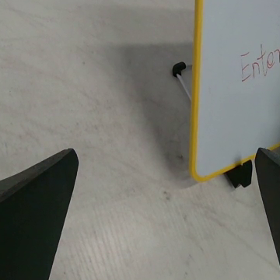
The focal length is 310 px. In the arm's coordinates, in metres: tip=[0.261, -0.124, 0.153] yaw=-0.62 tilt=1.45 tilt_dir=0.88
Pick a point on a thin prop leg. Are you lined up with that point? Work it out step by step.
Thin prop leg: at (180, 71)
Going straight down, the gripper lands at: (82, 218)
Offset right in the picture ≈ 0.098 m
Offset up in the picture ≈ 0.198 m
Picture right, in the arm's axes = (cos(yaw), sin(yaw)) = (cos(-0.62), sin(-0.62)) = (0.814, -0.581)
Picture up, in the arm's axes = (-sin(yaw), cos(yaw)) = (0.581, 0.814)
Move = offset right × picture right + offset up × picture up = 0.098 × (0.814, -0.581) + 0.198 × (0.581, 0.814) = (0.195, 0.104) m
New position = tip + move = (0.261, -0.124) + (0.195, 0.104) = (0.456, -0.020) m
Length of the move = √(0.195² + 0.104²) = 0.221 m
Lined up (within 0.02 m)? 0.221 ≥ 0.02, so no
